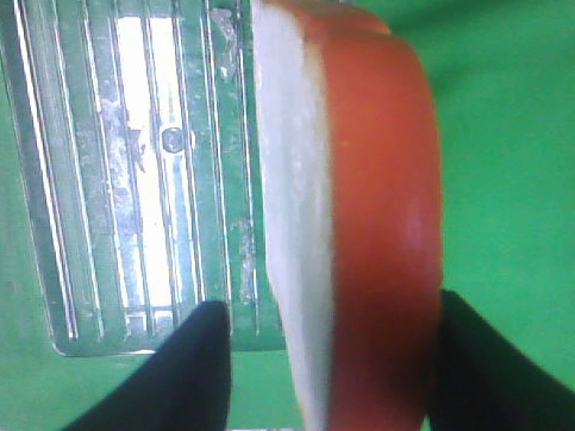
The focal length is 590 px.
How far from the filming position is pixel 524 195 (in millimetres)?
237

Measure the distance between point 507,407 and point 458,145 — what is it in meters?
0.167

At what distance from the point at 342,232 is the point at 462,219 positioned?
0.527ft

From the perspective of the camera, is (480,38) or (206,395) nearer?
(206,395)

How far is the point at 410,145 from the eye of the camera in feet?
0.306

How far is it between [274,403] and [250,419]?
0.047ft

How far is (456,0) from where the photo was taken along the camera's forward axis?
21.2 centimetres

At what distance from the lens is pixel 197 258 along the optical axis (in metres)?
0.250

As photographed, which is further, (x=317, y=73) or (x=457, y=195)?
(x=457, y=195)

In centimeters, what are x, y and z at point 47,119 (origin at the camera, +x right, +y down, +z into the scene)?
(-9.1, -3.7, 23.2)

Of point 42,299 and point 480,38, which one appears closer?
point 480,38

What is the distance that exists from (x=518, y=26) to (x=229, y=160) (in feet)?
0.394

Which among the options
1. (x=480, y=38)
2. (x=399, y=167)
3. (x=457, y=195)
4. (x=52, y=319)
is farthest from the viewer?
(x=52, y=319)

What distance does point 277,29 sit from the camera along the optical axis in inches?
5.72

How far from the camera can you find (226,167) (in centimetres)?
23.6

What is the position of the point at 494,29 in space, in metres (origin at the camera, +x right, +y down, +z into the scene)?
(0.077, -0.069, 0.215)

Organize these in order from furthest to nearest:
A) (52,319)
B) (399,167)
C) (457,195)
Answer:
(52,319) > (457,195) > (399,167)

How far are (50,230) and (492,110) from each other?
18.2 cm

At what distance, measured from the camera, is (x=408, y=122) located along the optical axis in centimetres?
9.4

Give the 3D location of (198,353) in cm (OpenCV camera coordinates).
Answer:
(-1.4, 2.2, 9.6)

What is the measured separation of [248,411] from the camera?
0.278 meters

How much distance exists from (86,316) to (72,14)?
0.400ft

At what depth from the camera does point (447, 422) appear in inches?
4.12
